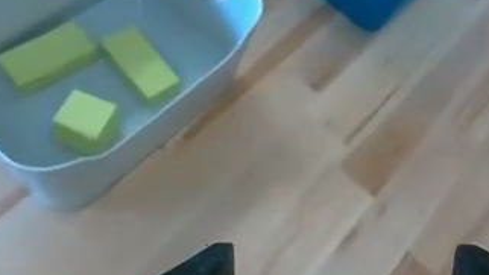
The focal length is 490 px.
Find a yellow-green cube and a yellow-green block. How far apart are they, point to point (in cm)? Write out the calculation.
Yellow-green cube: pixel (87, 117), depth ≈ 32.0 cm
Yellow-green block: pixel (47, 58), depth ≈ 34.6 cm
Gap across the image ≈ 6.1 cm
Depth gap = 34.6 - 32.0 = 2.6 cm
Straight-line distance = √(gap across the image² + depth gap²) = √(6.1² + 2.6²) = 6.6 cm
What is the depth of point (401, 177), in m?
0.405
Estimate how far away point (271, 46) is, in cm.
42.5
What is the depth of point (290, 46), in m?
0.431
